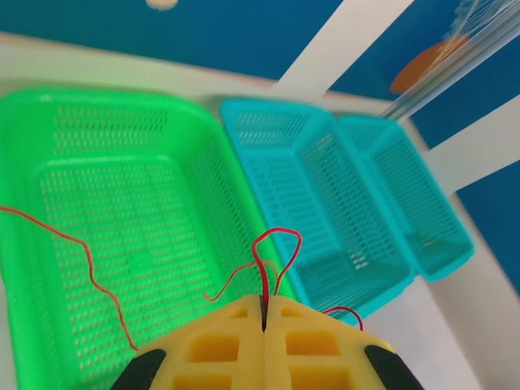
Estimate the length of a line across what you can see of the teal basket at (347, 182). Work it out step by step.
Actual span ~ 35.0 cm
Edge pixels: (315, 107), (396, 295)
Span in the image = sqrt((396 - 315)**2 + (295 - 107)**2) = 205 px
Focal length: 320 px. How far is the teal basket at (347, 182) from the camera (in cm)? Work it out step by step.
Depth = focal length * actual span / span in the image = 320 * 35.0 / 205 = 54.6 cm
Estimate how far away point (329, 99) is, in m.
0.638
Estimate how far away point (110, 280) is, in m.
0.363
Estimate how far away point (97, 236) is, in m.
0.378
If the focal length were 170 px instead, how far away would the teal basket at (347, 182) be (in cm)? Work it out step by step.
Depth = focal length * actual span / span in the image = 170 * 35.0 / 205 = 29.0 cm
